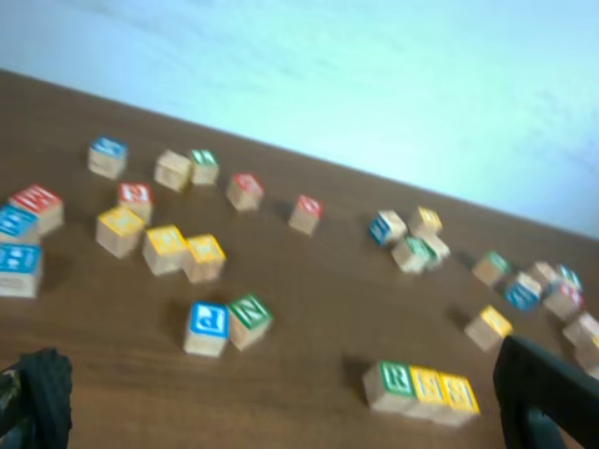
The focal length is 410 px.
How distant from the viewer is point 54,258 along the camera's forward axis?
344mm

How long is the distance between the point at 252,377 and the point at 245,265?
0.416ft

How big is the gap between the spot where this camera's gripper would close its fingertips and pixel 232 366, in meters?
0.261

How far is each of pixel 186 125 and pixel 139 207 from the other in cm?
23.8

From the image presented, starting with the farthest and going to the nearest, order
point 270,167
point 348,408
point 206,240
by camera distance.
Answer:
point 270,167
point 206,240
point 348,408

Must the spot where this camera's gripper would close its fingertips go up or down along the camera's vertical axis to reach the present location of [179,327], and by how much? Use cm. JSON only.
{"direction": "down", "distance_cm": 5.5}

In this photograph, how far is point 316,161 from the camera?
2.159 ft

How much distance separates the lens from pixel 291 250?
474 mm

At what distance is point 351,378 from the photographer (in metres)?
0.374

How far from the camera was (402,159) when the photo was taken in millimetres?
682

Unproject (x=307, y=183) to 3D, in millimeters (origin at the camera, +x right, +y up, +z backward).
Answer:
(11, 59, -596)

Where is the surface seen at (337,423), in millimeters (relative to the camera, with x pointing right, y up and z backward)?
(31, -164, -336)

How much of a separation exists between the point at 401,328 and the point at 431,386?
0.089 m

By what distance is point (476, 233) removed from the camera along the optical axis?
2.211 feet

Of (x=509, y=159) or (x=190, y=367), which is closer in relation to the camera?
(x=190, y=367)

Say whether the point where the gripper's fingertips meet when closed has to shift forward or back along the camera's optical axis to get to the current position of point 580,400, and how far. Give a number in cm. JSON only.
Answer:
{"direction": "back", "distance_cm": 2.6}

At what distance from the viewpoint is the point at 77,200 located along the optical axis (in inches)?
15.99

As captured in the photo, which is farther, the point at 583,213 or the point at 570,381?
the point at 583,213

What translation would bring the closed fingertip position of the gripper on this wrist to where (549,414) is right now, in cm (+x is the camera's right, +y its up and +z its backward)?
(5.2, 0.1, 2.1)

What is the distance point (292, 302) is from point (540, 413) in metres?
0.346

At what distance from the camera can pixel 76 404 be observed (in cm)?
26.9

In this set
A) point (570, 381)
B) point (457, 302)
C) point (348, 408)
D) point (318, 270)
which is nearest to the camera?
point (570, 381)

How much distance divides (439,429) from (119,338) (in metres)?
0.291

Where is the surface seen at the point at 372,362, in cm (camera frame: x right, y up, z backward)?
(7.0, -13.4, -39.8)

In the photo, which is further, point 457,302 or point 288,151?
point 288,151

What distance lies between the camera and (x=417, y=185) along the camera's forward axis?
72.0 centimetres

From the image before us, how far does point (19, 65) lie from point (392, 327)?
1.958ft
